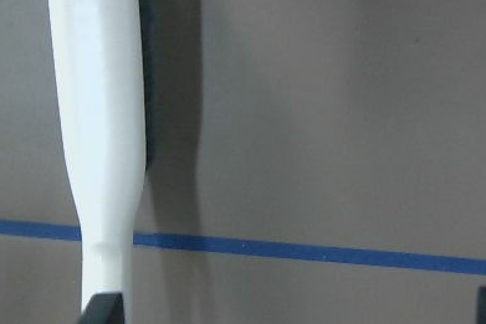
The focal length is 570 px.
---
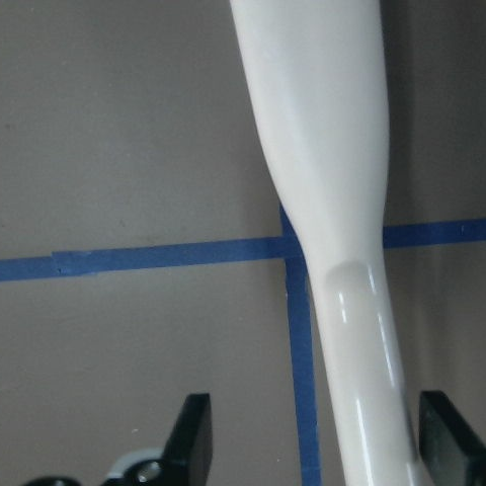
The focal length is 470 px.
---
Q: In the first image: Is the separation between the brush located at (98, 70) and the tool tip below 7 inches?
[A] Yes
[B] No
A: [A] Yes
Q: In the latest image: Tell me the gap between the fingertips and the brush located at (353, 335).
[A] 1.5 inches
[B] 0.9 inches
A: [A] 1.5 inches
